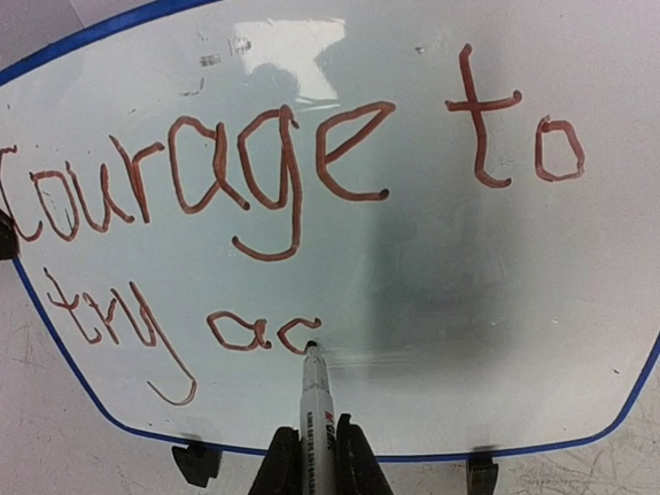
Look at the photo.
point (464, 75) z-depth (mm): 93
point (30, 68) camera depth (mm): 103
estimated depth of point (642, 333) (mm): 127
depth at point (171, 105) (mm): 107
